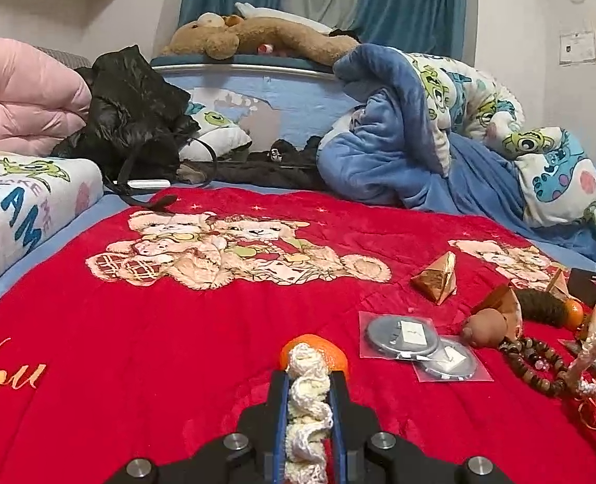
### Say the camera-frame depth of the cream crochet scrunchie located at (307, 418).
87 mm

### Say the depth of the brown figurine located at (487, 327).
228 mm

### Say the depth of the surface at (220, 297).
251 mm

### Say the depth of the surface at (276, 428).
77 mm

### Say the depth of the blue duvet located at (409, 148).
911 mm

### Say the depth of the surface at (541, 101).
1204 mm

